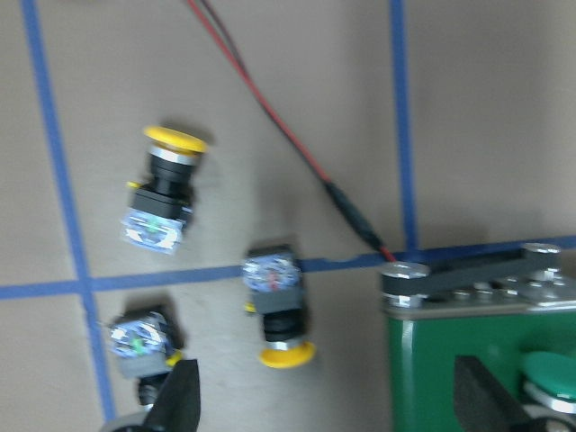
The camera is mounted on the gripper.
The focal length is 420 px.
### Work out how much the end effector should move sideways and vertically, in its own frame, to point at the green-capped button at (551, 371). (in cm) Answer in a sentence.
Shift 14.0 cm to the right and 4.2 cm down.

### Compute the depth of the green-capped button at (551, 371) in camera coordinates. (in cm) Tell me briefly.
24.3 cm from the camera.

